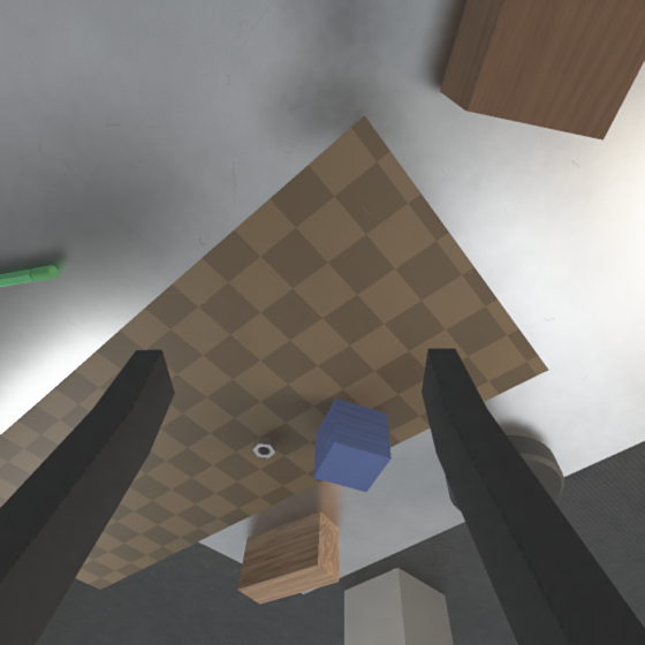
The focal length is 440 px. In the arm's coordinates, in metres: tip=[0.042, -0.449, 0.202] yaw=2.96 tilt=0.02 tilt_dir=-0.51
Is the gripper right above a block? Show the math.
Block: at (547, 61)
Where the gripper would land: (321, 185)
Error right in the picture ≈ 0.085 m
Error up in the picture ≈ 0.060 m
Picture right, in the arm's axes = (cos(yaw), sin(yaw)) = (cos(2.96), sin(2.96)) = (-0.984, 0.181)
Picture up, in the arm's axes = (-sin(yaw), cos(yaw)) = (-0.181, -0.984)
Move = error right × picture right + error up × picture up = 0.085 × (-0.984, 0.181) + 0.060 × (-0.181, -0.984) = (-0.095, -0.044) m
Goal = tip + move = (0.042, -0.449) + (-0.095, -0.044) = (-0.053, -0.493) m
Distance to move = √((-0.095)² + (-0.044)²) = 0.105 m
Lined up (within 0.02 m)? 0.105 ≥ 0.02, so no
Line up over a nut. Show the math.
Nut: at (264, 447)
Where the gripper would land: (321, 185)
Error right in the picture ≈ -0.054 m
Error up in the picture ≈ -0.217 m
Picture right, in the arm's axes = (cos(yaw), sin(yaw)) = (cos(2.96), sin(2.96)) = (-0.984, 0.181)
Picture up, in the arm's axes = (-sin(yaw), cos(yaw)) = (-0.181, -0.984)
Move = error right × picture right + error up × picture up = -0.054 × (-0.984, 0.181) + (-0.217) × (-0.181, -0.984) = (0.092, 0.204) m
Goal = tip + move = (0.042, -0.449) + (0.092, 0.204) = (0.134, -0.245) m
Distance to move = √(0.092² + 0.204²) = 0.224 m
Lined up before the move (within 0.02 m)? 0.224 ≥ 0.02, so no
